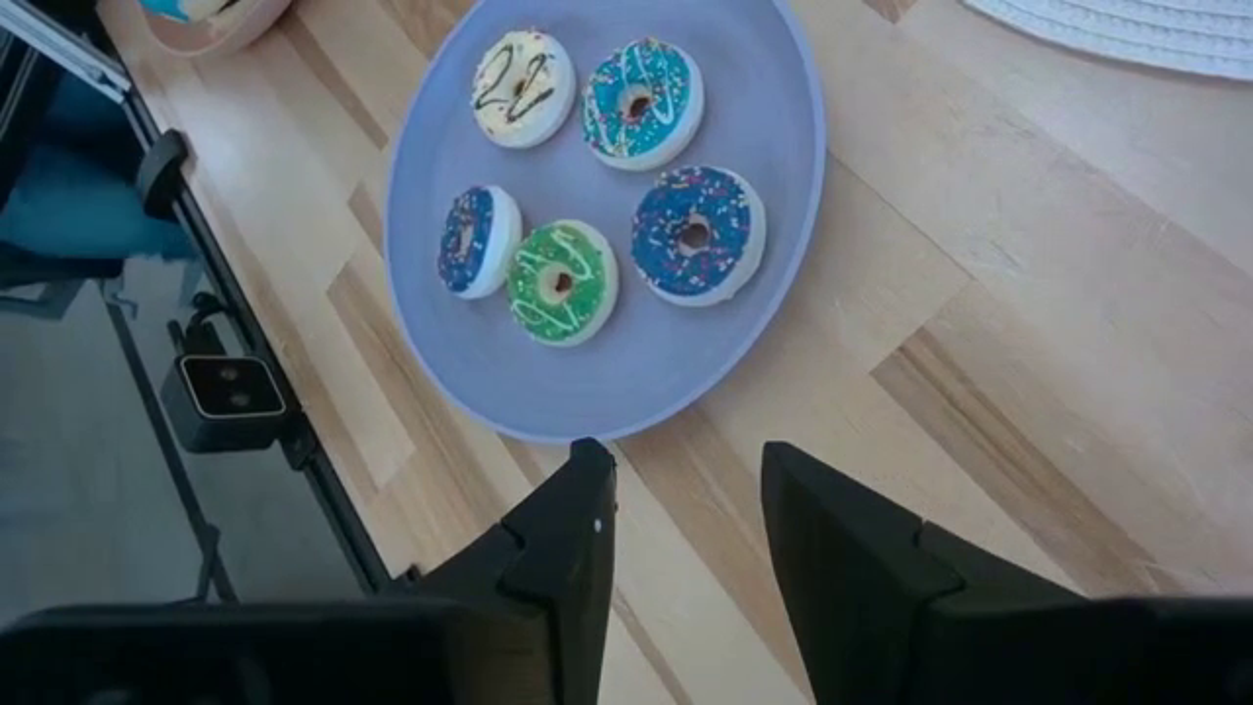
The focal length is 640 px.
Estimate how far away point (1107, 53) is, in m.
0.181
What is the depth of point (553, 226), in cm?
24.8
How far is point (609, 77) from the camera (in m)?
0.241
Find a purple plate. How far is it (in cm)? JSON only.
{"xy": [607, 388], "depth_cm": 23.9}
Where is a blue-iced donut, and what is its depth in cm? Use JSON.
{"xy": [697, 241], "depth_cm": 22.2}
